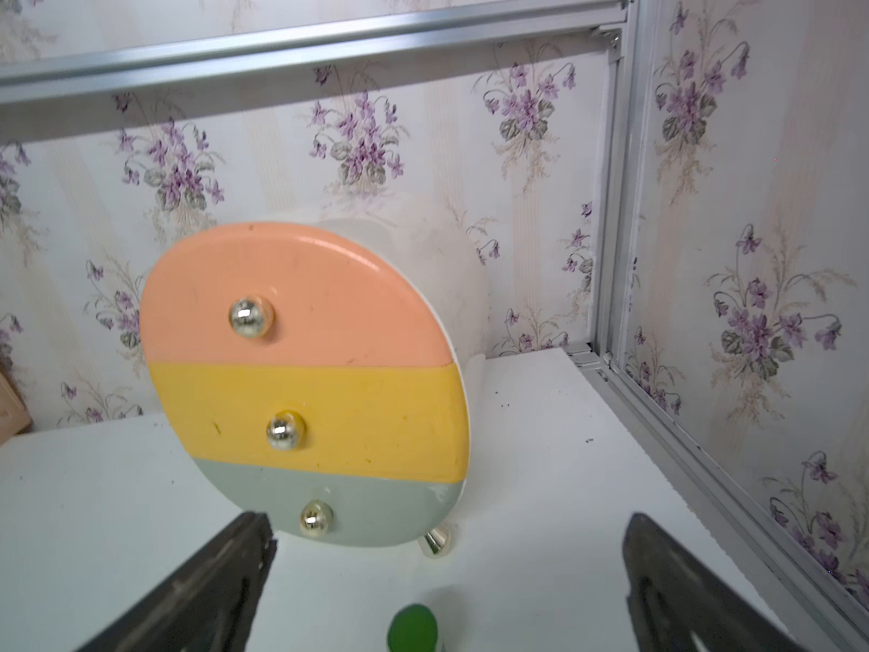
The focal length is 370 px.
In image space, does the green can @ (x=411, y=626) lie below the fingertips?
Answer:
Yep.
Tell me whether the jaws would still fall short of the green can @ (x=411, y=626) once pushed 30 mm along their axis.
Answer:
yep
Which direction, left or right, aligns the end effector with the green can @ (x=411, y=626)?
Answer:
Left, that's it.
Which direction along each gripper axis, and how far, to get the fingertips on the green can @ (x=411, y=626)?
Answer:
Shift 16 mm left, 167 mm down and 60 mm forward.
